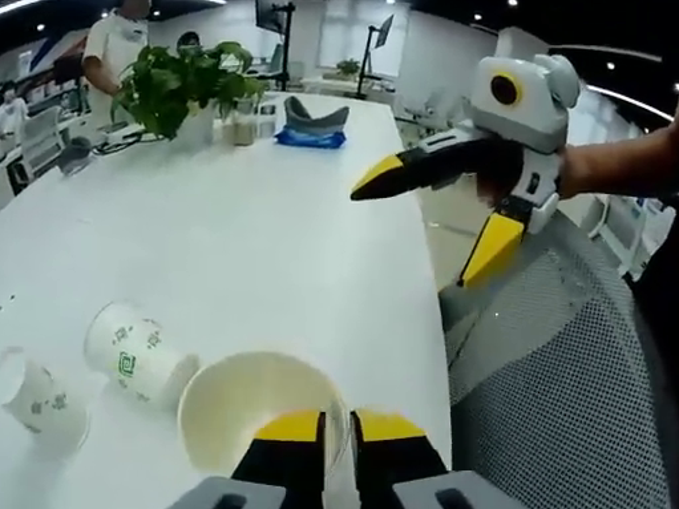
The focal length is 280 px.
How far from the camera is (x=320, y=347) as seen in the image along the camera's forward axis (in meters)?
0.250

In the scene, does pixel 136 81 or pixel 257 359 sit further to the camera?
pixel 136 81

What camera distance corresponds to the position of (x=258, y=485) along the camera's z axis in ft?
0.161

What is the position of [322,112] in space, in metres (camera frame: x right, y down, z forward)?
(-0.073, -0.626, 1.122)

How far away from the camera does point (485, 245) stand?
0.448ft

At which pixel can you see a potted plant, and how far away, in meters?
(182, 87), 0.477 meters

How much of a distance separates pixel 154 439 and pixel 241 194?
39.3 cm

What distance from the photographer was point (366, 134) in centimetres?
86.9

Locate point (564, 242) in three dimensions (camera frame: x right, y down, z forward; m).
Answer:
(0.221, -0.017, 0.211)

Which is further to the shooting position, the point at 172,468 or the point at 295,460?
the point at 172,468

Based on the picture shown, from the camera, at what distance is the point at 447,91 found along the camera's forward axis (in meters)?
4.429

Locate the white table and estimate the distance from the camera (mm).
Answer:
(237, 225), 384 mm

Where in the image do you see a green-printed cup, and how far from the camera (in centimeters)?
[141, 354], 15.6 centimeters

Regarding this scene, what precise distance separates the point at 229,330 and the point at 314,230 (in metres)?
0.193

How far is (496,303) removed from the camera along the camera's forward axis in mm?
266

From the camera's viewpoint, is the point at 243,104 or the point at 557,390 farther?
the point at 243,104

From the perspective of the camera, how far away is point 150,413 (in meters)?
0.166

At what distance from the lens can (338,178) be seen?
54.8cm

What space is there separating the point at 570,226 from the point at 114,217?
637 mm

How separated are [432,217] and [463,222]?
29.8 centimetres

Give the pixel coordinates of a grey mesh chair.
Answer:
(566,387)

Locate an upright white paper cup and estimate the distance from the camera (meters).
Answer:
(250, 400), 0.122 meters
